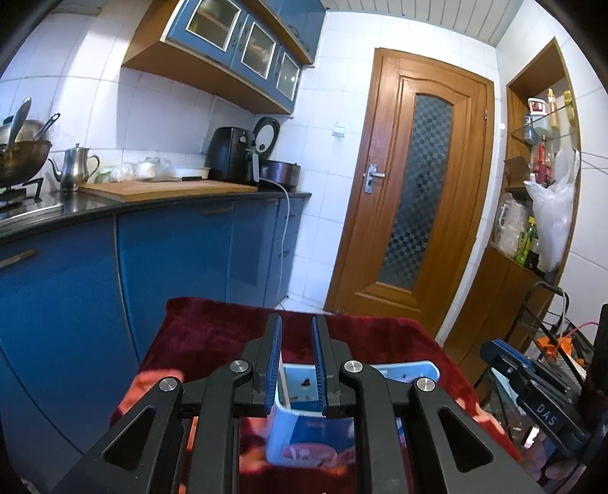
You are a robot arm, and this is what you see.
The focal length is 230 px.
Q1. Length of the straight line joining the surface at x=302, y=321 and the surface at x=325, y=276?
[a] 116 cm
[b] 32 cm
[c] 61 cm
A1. [a] 116 cm

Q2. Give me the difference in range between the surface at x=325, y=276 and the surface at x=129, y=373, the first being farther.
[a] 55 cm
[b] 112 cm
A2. [b] 112 cm

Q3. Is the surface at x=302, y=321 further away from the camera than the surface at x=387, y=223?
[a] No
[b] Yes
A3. [a] No

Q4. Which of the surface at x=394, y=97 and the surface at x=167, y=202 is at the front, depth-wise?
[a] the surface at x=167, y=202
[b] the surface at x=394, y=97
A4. [a] the surface at x=167, y=202

